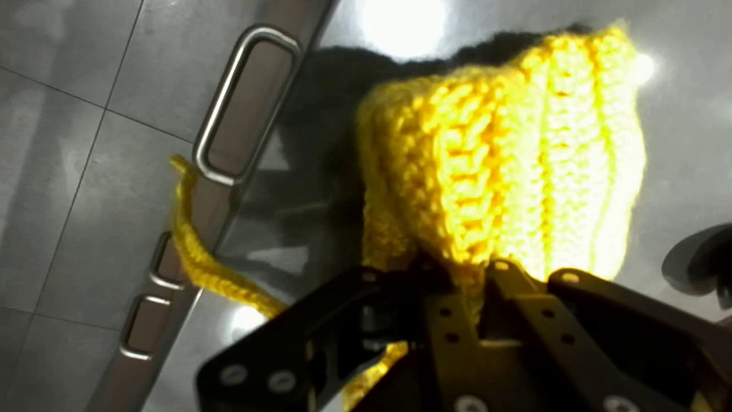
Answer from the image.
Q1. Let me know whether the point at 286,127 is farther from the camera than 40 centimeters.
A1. no

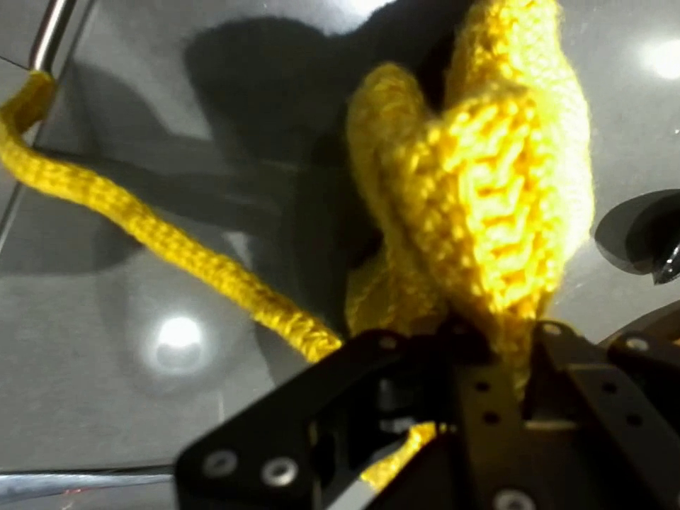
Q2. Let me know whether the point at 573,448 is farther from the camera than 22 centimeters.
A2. no

